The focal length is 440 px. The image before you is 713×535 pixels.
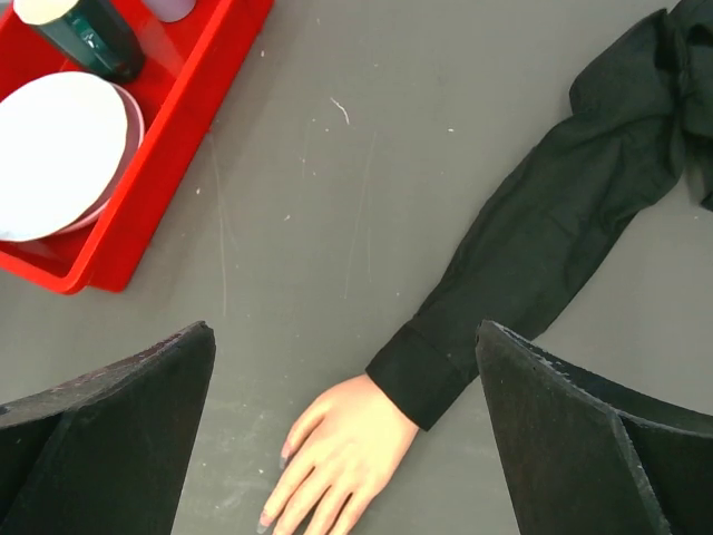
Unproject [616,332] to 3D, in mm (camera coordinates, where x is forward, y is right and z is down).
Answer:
(357, 215, 51)

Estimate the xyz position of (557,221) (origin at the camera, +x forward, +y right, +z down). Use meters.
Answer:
(0.351, 0.163, -0.040)

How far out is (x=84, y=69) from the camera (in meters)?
0.508

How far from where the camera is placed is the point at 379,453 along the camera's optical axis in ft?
1.086

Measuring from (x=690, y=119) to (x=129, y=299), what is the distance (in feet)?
1.738

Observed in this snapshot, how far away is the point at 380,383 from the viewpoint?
1.117 ft

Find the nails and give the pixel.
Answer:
(266, 521)

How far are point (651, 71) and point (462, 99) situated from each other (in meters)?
0.165

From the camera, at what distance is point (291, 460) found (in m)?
0.375

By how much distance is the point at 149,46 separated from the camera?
0.551 m

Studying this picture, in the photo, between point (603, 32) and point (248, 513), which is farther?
point (603, 32)

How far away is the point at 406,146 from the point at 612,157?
0.611 ft

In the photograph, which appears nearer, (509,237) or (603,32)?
(509,237)

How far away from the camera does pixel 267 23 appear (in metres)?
0.533

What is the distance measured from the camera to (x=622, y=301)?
14.30 inches

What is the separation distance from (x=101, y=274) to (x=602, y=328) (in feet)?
1.498

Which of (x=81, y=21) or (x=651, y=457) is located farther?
(x=81, y=21)

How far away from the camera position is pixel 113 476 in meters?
0.085
